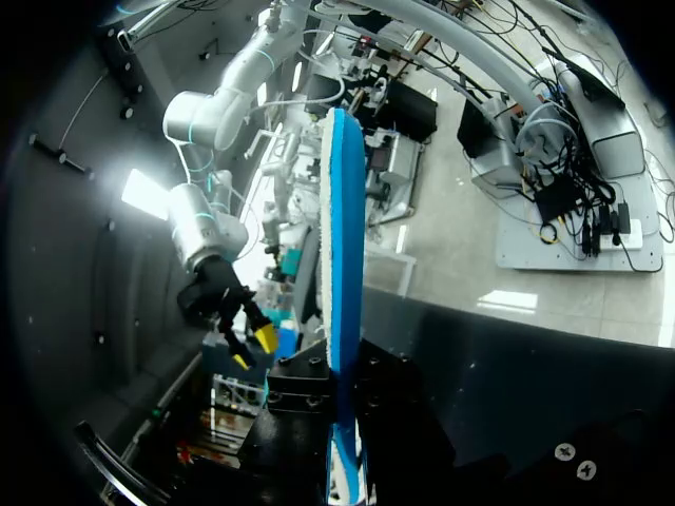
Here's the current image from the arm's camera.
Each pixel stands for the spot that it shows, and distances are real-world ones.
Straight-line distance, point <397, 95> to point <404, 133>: 0.39 m.
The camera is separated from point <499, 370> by 0.14 m.
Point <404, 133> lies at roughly 1.82 m from the camera.
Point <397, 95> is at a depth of 1.55 m.
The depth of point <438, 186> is 1.51 m.
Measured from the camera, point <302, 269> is 2.05 m away.
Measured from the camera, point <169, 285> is 3.39 m away.
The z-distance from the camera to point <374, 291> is 0.43 m.
